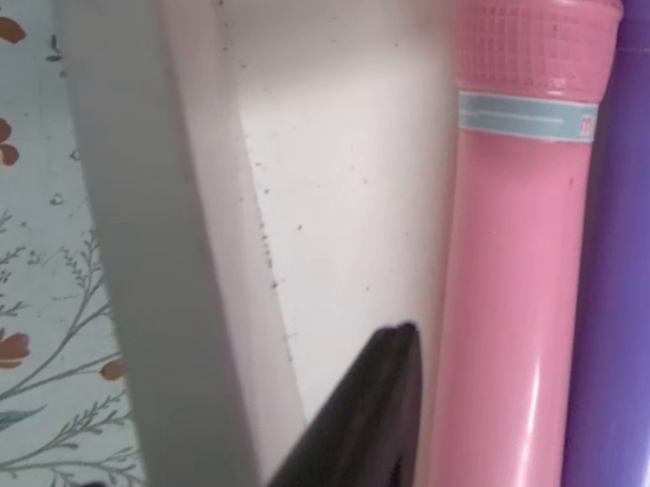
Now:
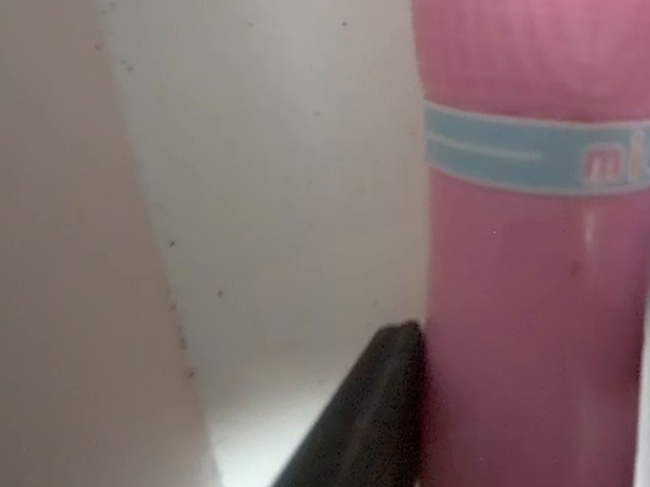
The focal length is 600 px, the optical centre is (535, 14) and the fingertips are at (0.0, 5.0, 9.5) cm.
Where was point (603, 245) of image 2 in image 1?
[567, 169]
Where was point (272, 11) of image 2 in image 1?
[347, 30]
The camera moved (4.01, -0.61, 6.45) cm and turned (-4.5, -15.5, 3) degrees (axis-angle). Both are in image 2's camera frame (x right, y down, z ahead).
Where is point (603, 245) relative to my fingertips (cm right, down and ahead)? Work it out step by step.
In image 1: (567, 169)
Lens distortion: small
With the camera's turn undone = (567, 169) rotated by (4.5, 15.5, -3) degrees = (742, 120)
Parallax in x = 742 - 603 = 139 px
Pixels from centre = 742 - 535 = 207 px
Depth = (focal length · move right - pixels from centre · move ahead) / parallax = (600 · 4.01 - 207 · 6.45) / 139 = (2406 - 1335.15) / 139 = 1070.85 / 139 = 7.7 cm
Right of the camera ≈ 0.9 cm
Down from the camera ≈ 2.8 cm
From the fingertips = (right, down, depth) - fingertips = (0.9, 2.8, 7.7) - (0.0, 5.0, 9.5) = (0.9, -2.2, -1.8) cm
Between the fingers? no
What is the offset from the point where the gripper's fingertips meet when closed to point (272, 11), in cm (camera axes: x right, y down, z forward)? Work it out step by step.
In image 1: (347, 30)
Lens distortion: small
With the camera's turn undone = (347, 30) rotated by (4.5, 15.5, -3) degrees = (515, -12)
Parallax in x = 515 - 272 = 243 px
Pixels from centre = 515 - 535 = -20 px
Depth = (focal length · move right - pixels from centre · move ahead) / parallax = (600 · 4.01 - (-20) · 6.45) / 243 = (2406 - (-129)) / 243 = 2535 / 243 = 10.4 cm
Right of the camera = (x - centre x) · depth / focal length = (272 - 535) · 10.4 / 600 = -4.6 cm
Down from the camera = (y - centre y) · depth / focal length = (11 - 14) · 10.4 / 600 = -0.1 cm
From the fingertips = (right, down, depth) - fingertips = (-4.6, -0.1, 10.4) - (0.0, 5.0, 9.5) = (-4.6, -5.1, 0.9) cm
Between the fingers? no
